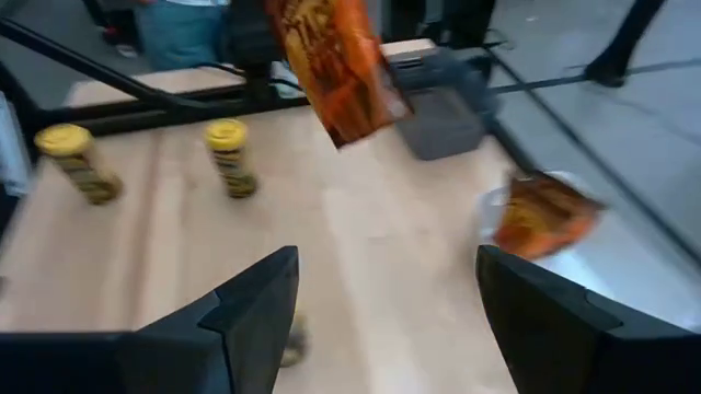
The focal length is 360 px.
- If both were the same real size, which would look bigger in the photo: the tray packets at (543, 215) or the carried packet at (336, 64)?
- The carried packet
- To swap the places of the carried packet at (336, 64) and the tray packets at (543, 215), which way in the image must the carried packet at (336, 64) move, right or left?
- Right
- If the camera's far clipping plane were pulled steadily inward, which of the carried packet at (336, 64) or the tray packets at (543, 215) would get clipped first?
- The tray packets
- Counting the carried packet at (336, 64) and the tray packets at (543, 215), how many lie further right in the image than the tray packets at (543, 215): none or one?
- None
